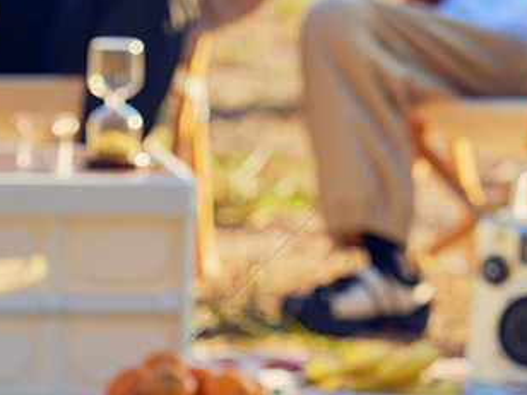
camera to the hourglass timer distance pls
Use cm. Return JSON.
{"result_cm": 344}
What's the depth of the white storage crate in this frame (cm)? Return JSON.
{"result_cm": 335}
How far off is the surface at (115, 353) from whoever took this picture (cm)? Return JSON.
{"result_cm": 340}
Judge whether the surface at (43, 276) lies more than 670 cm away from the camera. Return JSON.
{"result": false}
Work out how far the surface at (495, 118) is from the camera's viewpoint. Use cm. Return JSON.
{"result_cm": 386}
